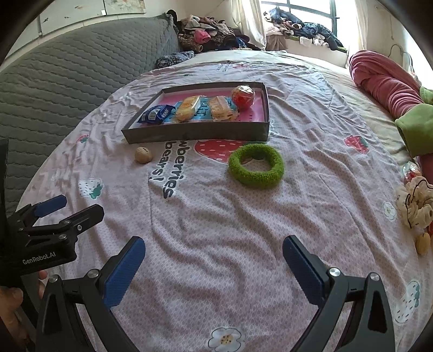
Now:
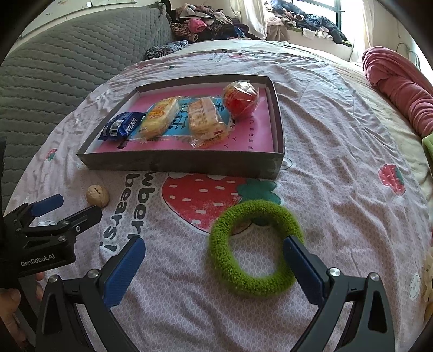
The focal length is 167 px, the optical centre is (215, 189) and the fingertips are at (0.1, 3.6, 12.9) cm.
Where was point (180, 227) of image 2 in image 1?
[209, 162]
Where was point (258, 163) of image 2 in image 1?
[255, 130]
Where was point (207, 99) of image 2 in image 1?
[221, 96]
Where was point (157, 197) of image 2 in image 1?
[192, 151]
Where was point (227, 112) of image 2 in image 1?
[234, 105]
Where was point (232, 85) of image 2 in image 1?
[237, 88]
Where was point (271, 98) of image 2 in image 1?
[264, 96]
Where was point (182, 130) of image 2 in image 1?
[204, 116]
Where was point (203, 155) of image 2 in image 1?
[222, 125]
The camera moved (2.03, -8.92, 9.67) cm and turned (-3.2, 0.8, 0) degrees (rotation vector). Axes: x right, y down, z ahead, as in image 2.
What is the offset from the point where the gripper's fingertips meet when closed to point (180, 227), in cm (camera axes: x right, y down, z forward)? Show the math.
In image 1: (209, 162)
Lens distortion: small
Without the rotation = (209, 162) rotated by (3.2, -0.8, 0) degrees = (207, 152)
Parallax in y = 152 - 227 = -75 px
Pixels from centre = 152 - 189 = -37 px
Depth = (focal length * move down - pixels from centre * move ahead) / parallax = (167 * (-8.92) - (-37) * 9.67) / (-75) = (-1489.64 - (-357.79)) / (-75) = -1131.85 / (-75) = 15.1 cm
Right of the camera: about -3.2 cm
Down from the camera: about 3.6 cm
Offset = (right, down, depth) - fingertips = (-3.2, 3.6, 15.1) - (0.1, 3.6, 12.9) = (-3.3, 0.0, 2.2) cm
Between the fingers? no
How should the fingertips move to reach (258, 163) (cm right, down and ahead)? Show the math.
In image 1: (255, 130)
Lens distortion: too large to triangulate
Depth: about 15.7 cm
Right of the camera: about 4.3 cm
Down from the camera: about -2.5 cm
Offset = (right, down, depth) - fingertips = (4.3, -2.5, 15.7) - (0.1, 3.6, 12.9) = (4.2, -6.1, 2.8) cm
Between the fingers? no
